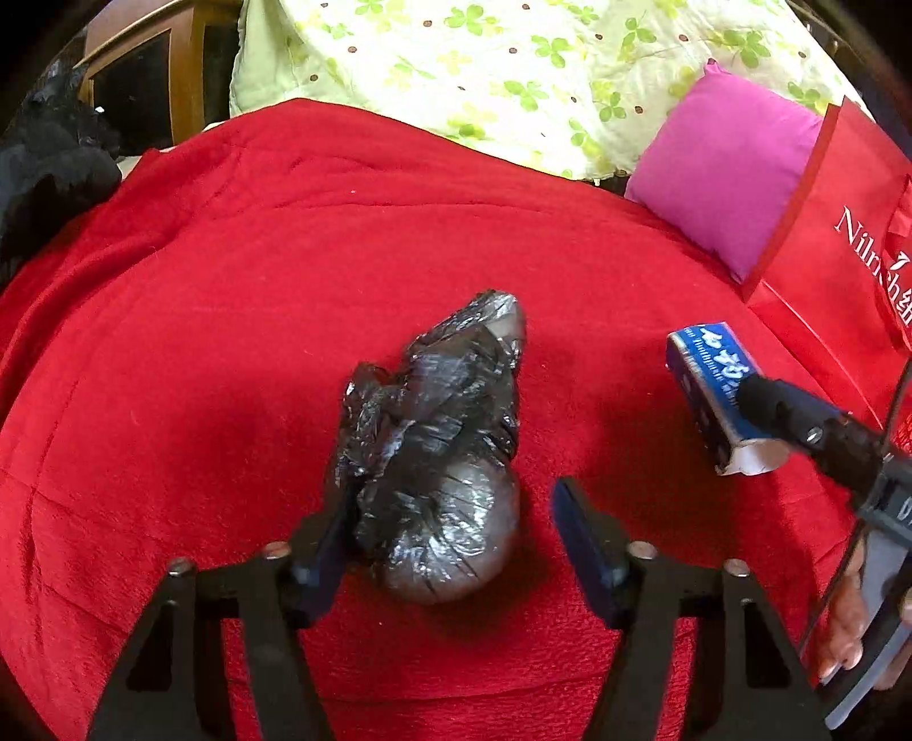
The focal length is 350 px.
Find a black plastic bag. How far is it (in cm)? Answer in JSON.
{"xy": [426, 448], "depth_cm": 9.4}
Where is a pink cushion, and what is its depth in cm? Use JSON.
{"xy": [711, 181], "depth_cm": 32.9}
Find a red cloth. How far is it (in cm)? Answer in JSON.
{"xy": [191, 336], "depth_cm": 16.5}
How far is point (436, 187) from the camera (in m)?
0.334
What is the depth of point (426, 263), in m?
0.237
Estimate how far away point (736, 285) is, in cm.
31.3
